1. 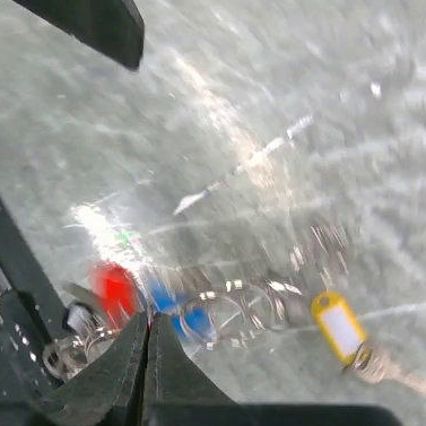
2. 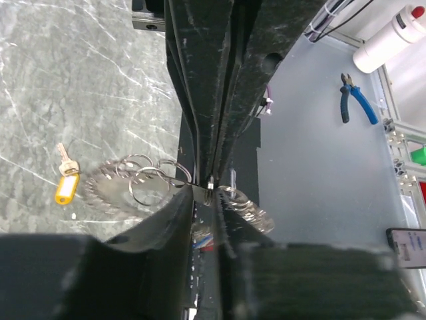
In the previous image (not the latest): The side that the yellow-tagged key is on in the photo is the right.
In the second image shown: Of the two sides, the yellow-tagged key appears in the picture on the left.
